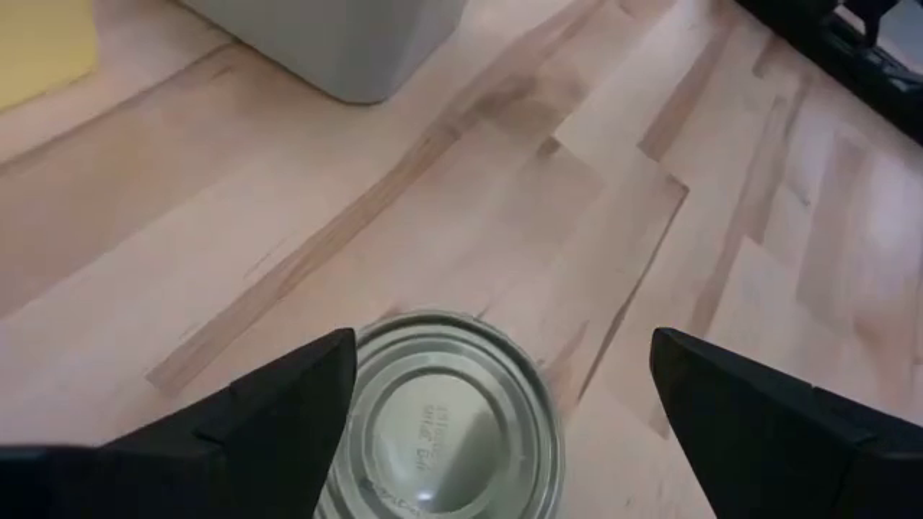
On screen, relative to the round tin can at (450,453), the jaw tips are higher.
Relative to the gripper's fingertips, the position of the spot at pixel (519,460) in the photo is lower.
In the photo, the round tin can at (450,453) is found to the left of the gripper.
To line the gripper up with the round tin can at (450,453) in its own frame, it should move 0.016 meters to the left and 0.071 meters down.
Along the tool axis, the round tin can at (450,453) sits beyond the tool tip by 0.044 meters.
